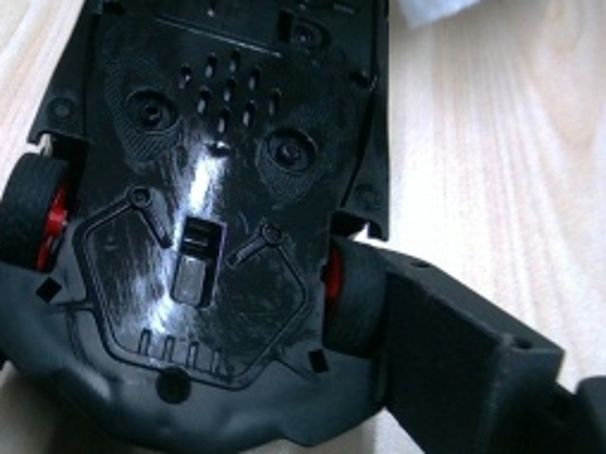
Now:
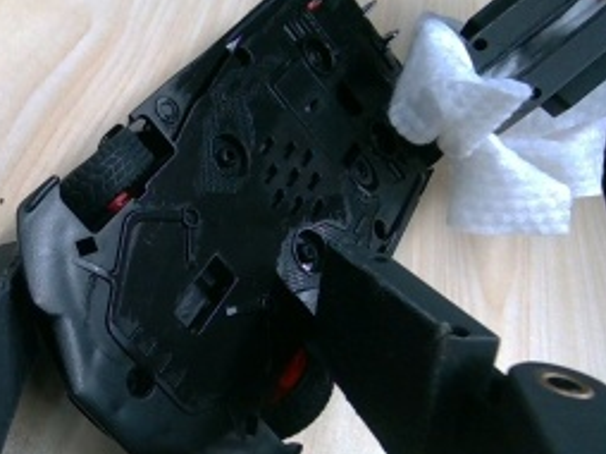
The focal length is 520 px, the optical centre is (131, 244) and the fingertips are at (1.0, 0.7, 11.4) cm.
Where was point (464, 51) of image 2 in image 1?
out of view
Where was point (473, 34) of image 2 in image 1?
out of view
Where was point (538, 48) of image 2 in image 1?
out of view
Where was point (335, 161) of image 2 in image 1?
[269, 44]
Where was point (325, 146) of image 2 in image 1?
[249, 37]
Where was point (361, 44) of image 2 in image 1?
out of view
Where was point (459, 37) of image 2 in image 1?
out of view
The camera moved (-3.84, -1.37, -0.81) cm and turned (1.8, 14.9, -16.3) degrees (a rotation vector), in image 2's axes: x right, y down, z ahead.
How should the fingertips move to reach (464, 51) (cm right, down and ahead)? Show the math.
Same point in image 1: out of view, so can't triangulate
Depth by eye ≈ 12.4 cm
Right of the camera = (x - centre x) × depth / focal length = (464 - 131) × 12.4 / 520 = 7.9 cm
Down from the camera = (y - centre y) × depth / focal length = (51 - 244) × 12.4 / 520 = -4.6 cm
From the fingertips = (right, down, depth) - fingertips = (7.9, -4.6, 12.4) - (1.0, 0.7, 11.4) = (6.9, -5.3, 1.0) cm
Would the fingertips close on that exact spot? no
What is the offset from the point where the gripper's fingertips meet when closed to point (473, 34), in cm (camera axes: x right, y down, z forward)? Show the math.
Same point in image 1: out of view, so can't triangulate
Depth by eye ≈ 12.8 cm
Right of the camera = (x - centre x) × depth / focal length = (473 - 131) × 12.8 / 520 = 8.4 cm
Down from the camera = (y - centre y) × depth / focal length = (34 - 244) × 12.8 / 520 = -5.2 cm
From the fingertips = (right, down, depth) - fingertips = (8.4, -5.2, 12.8) - (1.0, 0.7, 11.4) = (7.4, -5.9, 1.4) cm
Would the fingertips close on that exact spot? no
